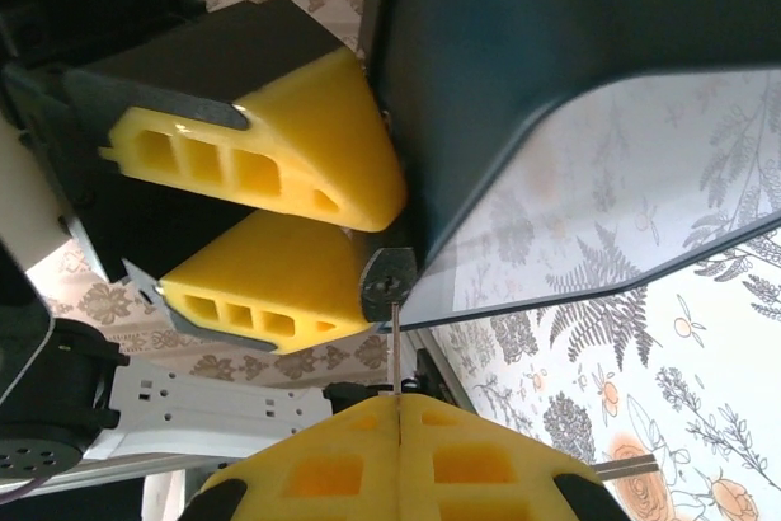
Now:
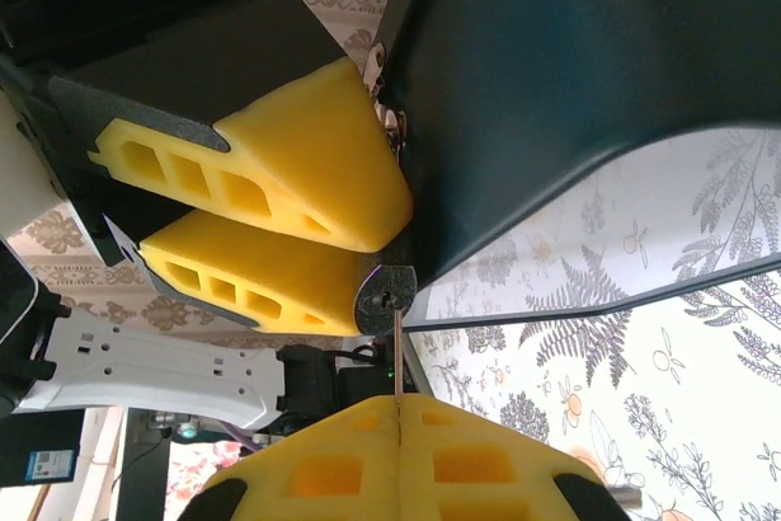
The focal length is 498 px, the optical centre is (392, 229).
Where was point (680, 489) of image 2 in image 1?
[723, 456]
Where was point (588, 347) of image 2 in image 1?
[614, 331]
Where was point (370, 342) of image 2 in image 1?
[412, 375]
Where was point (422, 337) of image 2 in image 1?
[459, 358]
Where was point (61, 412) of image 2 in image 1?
[121, 485]
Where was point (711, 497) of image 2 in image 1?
[755, 456]
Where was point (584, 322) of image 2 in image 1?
[606, 306]
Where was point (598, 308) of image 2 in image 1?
[616, 286]
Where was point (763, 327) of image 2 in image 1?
[768, 270]
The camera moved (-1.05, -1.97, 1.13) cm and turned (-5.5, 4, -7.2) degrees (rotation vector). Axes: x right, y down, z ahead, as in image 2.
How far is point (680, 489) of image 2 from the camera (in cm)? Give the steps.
In image 1: (723, 456)
Lens distortion: small
Without the rotation = (723, 456) rotated by (5.5, -4, 7.2) degrees = (638, 427)
Disparity in y = 427 - 489 = -62 px
Pixels from centre = 427 - 229 = 198 px
Depth = (focal length * move down - pixels from centre * move ahead) / disparity = (498 * (-1.97) - 198 * 1.13) / (-62) = (-981.06 - 223.74) / (-62) = -1204.8 / (-62) = 19.4 cm
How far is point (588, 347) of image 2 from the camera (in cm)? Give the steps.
In image 1: (614, 331)
Lens distortion: small
Without the rotation = (614, 331) rotated by (5.5, -4, 7.2) degrees = (559, 304)
Disparity in y = 304 - 347 = -43 px
Pixels from centre = 304 - 229 = 75 px
Depth = (focal length * move down - pixels from centre * move ahead) / disparity = (498 * (-1.97) - 75 * 1.13) / (-43) = (-981.06 - 84.75) / (-43) = -1065.81 / (-43) = 24.8 cm
